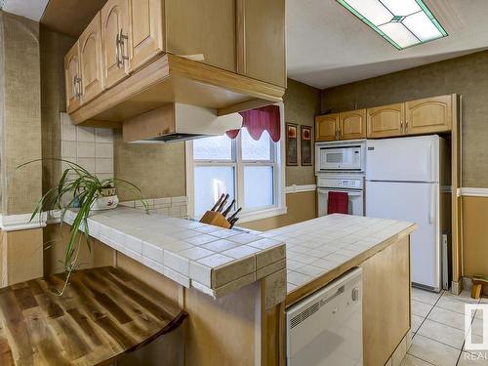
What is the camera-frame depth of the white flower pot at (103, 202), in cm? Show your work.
Edges: (92, 204), (118, 201)
Actual size parallel to the image plane: about 16.4 cm
Apparent size = sqrt((118 - 92)^2 + (204 - 201)^2) = 26 px
Focal length: about 280 px
Distance from the camera = focal length * actual size / apparent size = 280 * 16.4 / 26 = 176.6 cm
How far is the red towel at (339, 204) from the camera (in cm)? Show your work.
Edges: (338, 191), (338, 213)
Actual size parallel to the image plane: about 29.3 cm
Apparent size = 213 - 191 = 22 px
Distance from the camera = focal length * actual size / apparent size = 280 * 29.3 / 22 = 372.9 cm
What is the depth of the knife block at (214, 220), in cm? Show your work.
Edges: (200, 218), (230, 225)
Actual size parallel to the image plane: about 18.3 cm
Apparent size = sqrt((230 - 200)^2 + (225 - 218)^2) = 31 px
Distance from the camera = focal length * actual size / apparent size = 280 * 18.3 / 31 = 165.3 cm
